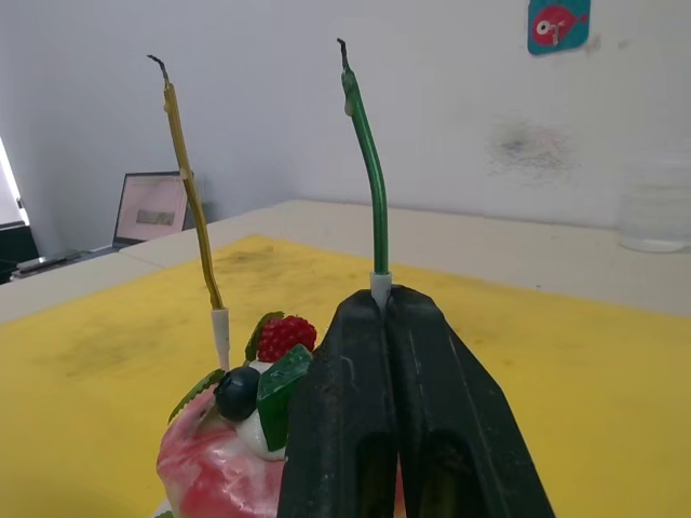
> From the camera, how far is point (613, 247)?
A: 241 mm B: 120 mm C: 485 mm D: 60 mm
C
> Along the viewing direction, how far away is point (348, 80)?
A: 438 mm B: 45 mm C: 206 mm D: 97 mm
D
> Quick one: depth of point (287, 328)?
A: 131 mm B: 201 mm
A
> which is deeper point (501, 113) or point (358, 313)
A: point (358, 313) B: point (501, 113)
B
